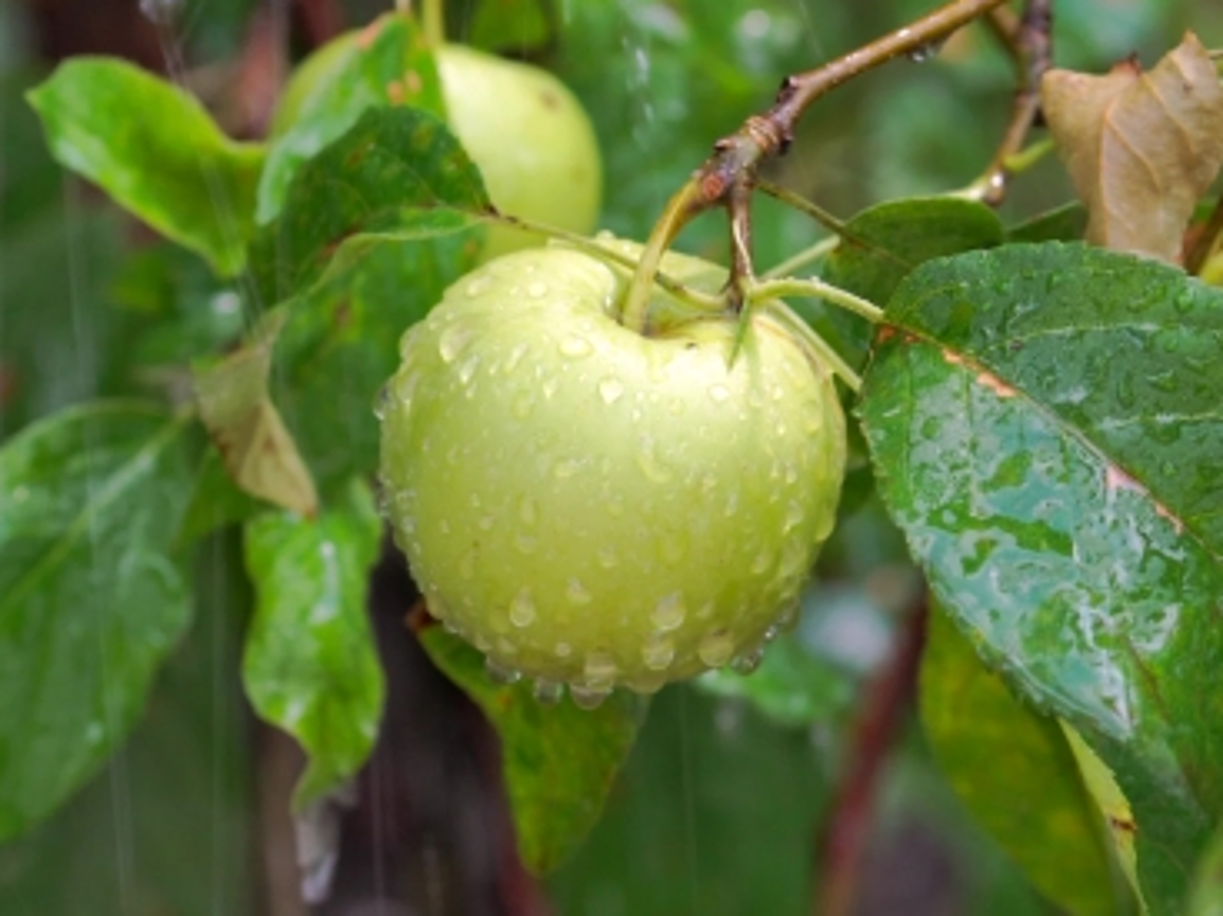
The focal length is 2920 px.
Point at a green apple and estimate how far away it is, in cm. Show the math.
Pixel: (608, 474)
Endpoints: (388, 388), (814, 554)
Size in pixels = √((814 - 388)² + (554 - 388)²) = 457 px
Actual size ≈ 5.8 cm
Distance from the camera = focal length · actual size / size in pixels = 2920 · 5.8 / 457 = 37.1 cm
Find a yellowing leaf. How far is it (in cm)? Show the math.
Pixel: (1141, 144)
Endpoints: (1128, 251), (1188, 34)
Size in pixels = √((1188 - 1128)² + (251 - 34)²) = 225 px
Actual size ≈ 3.1 cm
Distance from the camera = focal length · actual size / size in pixels = 2920 · 3.1 / 225 = 40.2 cm
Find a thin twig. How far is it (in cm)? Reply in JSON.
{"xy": [1028, 54], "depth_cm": 47.0}
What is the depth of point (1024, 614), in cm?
35.3
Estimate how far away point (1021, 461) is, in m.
0.368
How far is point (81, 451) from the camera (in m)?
0.519
